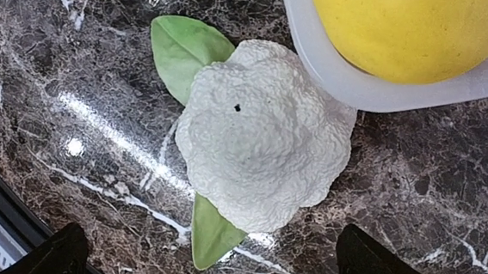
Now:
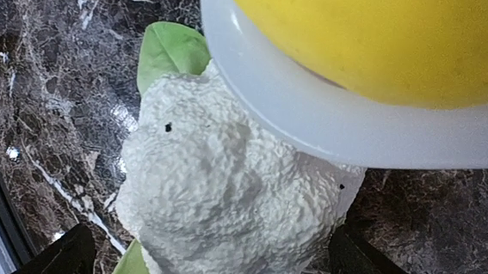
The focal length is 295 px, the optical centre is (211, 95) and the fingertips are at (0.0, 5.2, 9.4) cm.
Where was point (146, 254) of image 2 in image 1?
[227, 207]
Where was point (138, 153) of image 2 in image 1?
[210, 131]
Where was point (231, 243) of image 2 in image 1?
[297, 176]
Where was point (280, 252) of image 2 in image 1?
[325, 174]
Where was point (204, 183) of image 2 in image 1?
[280, 139]
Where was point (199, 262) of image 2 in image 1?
[276, 195]
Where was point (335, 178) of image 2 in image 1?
[345, 120]
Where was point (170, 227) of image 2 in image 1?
[258, 176]
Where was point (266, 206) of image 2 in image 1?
[313, 146]
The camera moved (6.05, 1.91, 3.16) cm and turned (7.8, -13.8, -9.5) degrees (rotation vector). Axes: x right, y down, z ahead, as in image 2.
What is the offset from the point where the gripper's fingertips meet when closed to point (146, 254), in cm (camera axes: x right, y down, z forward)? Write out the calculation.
In image 1: (227, 207)
Lens distortion: large, but it mostly cancels out here
With the camera's turn undone = (227, 207) rotated by (-7.8, 13.8, 9.5) degrees = (279, 269)
Shift in x = 279 − 146 = 133 px
Pixels from centre = 279 − 211 = 68 px
Depth = (focal length × move right − pixels from centre × move ahead) / shift = (295 × 6.05 − 68 × 3.16) / 133 = (1784.75 − 214.88) / 133 = 1569.87 / 133 = 11.8 cm
Right of the camera ≈ -2.9 cm
Down from the camera ≈ 7.2 cm
Offset = (right, down, depth) − fingertips = (-2.9, 7.2, 11.8) − (0.0, 5.2, 9.4) = (-2.9, 2.0, 2.4) cm
Would closing now pinch that exact spot? no
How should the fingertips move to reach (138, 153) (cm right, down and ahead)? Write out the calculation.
In image 1: (210, 131)
Lens distortion: small
With the camera's turn undone = (210, 131) rotated by (-7.8, 13.8, 9.5) degrees = (273, 180)
Shift in x = 273 − 138 = 135 px
Pixels from centre = 273 − 211 = 62 px
Depth = (focal length × move right − pixels from centre × move ahead) / shift = (295 × 6.05 − 62 × 3.16) / 135 = (1784.75 − 195.92) / 135 = 1588.83 / 135 = 11.8 cm
Right of the camera = (x − centre x) × depth / focal length = (138 − 211) × 11.8 / 295 = -2.9 cm
Down from the camera = (y − centre y) × depth / focal length = (153 − 95) × 11.8 / 295 = 2.3 cm
Offset = (right, down, depth) − fingertips = (-2.9, 2.3, 11.8) − (0.0, 5.2, 9.4) = (-2.9, -2.9, 2.4) cm
Would closing now pinch that exact spot? no
